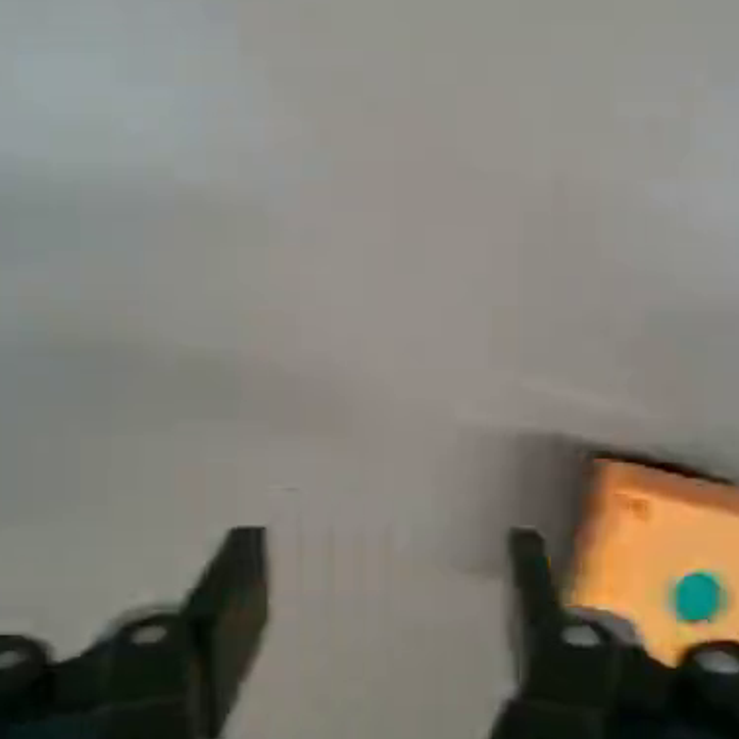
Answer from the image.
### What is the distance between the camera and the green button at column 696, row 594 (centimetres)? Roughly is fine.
around 31 cm

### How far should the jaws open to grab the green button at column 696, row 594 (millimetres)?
around 21 mm

